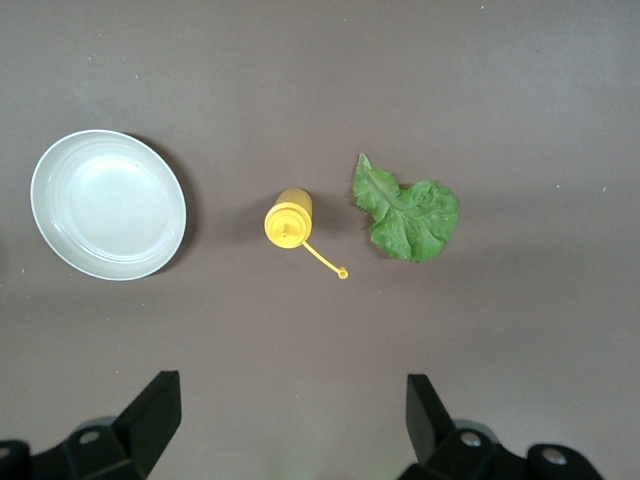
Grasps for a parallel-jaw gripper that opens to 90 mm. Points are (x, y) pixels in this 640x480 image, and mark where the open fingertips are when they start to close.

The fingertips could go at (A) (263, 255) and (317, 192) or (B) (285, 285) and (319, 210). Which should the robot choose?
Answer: A

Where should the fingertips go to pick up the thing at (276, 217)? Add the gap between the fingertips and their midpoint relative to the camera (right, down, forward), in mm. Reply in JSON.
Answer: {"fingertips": [[275, 254], [310, 195]], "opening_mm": 73, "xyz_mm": [-31, -16, 398]}

